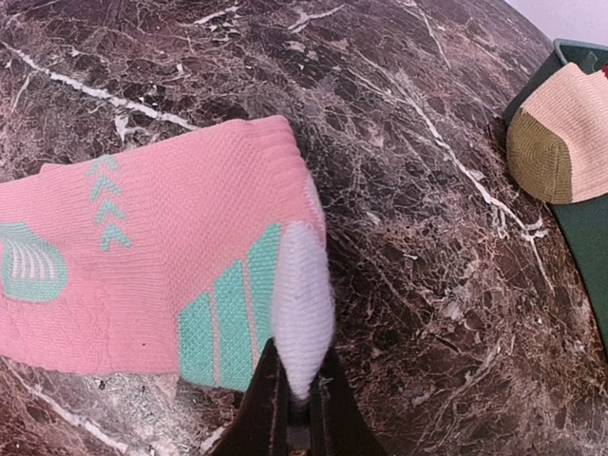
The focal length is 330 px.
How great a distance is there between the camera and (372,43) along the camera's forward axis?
0.735 feet

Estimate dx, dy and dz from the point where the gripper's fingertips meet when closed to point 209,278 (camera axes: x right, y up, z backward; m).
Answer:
(-0.028, 0.014, -0.018)

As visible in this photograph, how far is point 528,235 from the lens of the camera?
0.189 m

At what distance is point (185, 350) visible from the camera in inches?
3.90

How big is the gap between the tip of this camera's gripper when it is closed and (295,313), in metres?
0.013

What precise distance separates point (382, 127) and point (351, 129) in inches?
0.85

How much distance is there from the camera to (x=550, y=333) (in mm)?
168

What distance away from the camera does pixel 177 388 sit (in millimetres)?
131

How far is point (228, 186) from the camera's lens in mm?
96

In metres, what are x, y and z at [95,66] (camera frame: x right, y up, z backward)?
(-0.141, 0.115, -0.181)

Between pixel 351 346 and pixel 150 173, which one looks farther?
pixel 351 346

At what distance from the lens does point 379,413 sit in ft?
0.460

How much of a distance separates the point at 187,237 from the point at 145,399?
3.51 inches

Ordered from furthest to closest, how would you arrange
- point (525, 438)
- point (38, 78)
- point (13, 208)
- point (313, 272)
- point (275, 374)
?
1. point (38, 78)
2. point (525, 438)
3. point (13, 208)
4. point (313, 272)
5. point (275, 374)

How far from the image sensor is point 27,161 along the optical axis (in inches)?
5.99

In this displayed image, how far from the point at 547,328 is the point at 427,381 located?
105 mm

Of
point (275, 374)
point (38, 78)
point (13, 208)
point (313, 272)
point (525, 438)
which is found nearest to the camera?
point (275, 374)

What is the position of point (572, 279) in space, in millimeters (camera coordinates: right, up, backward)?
(213, -39, -185)

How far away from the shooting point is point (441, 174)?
19.1 centimetres

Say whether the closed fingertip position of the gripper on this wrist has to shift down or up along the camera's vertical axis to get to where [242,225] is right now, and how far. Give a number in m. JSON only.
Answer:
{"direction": "up", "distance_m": 0.031}

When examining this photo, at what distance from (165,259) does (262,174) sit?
0.042 metres

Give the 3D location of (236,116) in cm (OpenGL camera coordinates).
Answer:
(-3.4, 6.6, -18.1)

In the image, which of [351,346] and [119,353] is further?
[351,346]

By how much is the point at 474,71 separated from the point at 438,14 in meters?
0.084

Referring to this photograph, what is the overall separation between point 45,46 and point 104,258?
0.224m

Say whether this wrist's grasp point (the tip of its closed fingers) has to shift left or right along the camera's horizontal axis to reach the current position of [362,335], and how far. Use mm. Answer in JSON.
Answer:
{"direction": "right", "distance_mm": 32}

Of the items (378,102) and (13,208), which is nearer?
(13,208)
